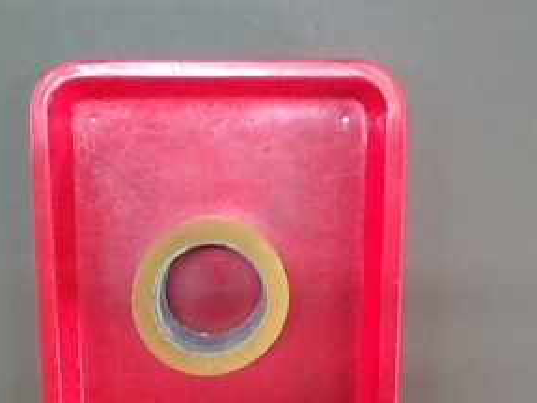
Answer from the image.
Prompt: What's the actual width across the tape roll located at (192,351)?
(A) 109 mm (B) 60 mm
Response: (A)

Prompt: Depth estimate for the tape roll located at (192,351), please.
(A) 515 mm (B) 757 mm
Response: (A)

Prompt: how far away is the tape roll located at (192,351) from the red tray located at (217,202)
(A) 187 mm (B) 42 mm (C) 69 mm (D) 114 mm
Response: (D)

